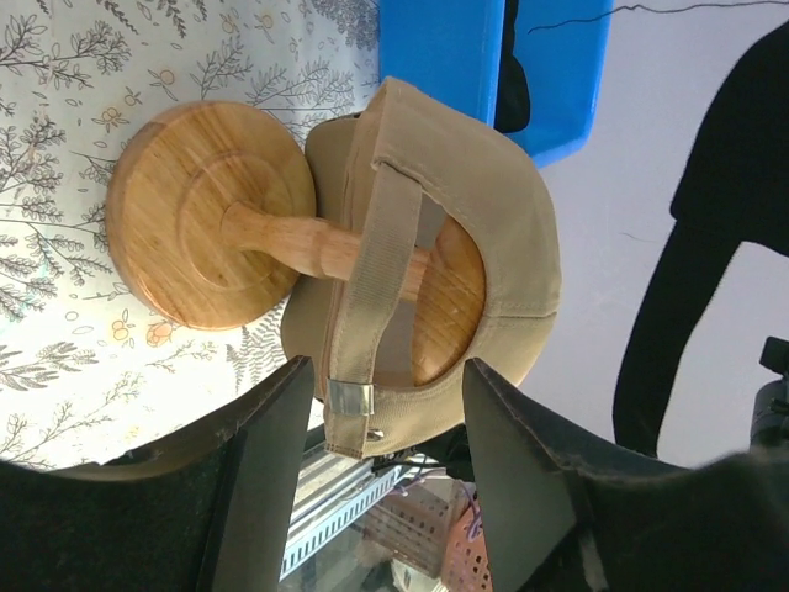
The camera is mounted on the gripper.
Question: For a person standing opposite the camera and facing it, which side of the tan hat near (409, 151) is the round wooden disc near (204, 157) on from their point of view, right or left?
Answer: Right

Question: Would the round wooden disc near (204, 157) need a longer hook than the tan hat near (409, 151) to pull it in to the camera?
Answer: Yes

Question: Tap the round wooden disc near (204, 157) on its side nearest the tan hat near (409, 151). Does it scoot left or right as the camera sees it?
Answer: Left

